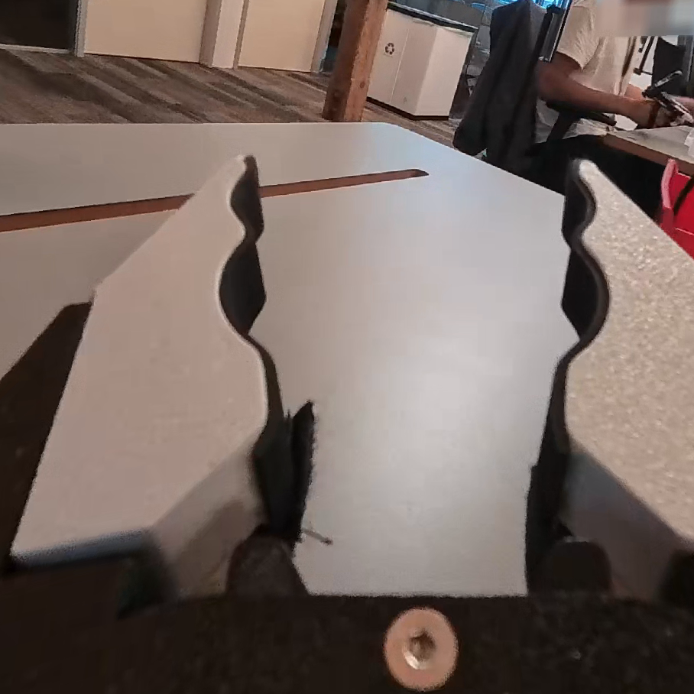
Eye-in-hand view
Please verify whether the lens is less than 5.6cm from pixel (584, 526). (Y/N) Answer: N
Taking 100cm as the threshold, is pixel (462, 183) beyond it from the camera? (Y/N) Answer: N
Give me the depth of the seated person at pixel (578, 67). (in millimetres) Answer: I'd estimate 1855mm.
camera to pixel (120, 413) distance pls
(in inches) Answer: Approximately 3.1in.
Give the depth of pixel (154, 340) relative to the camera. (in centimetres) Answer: About 8.8cm from the camera.
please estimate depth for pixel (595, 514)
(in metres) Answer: It's about 0.073m away.
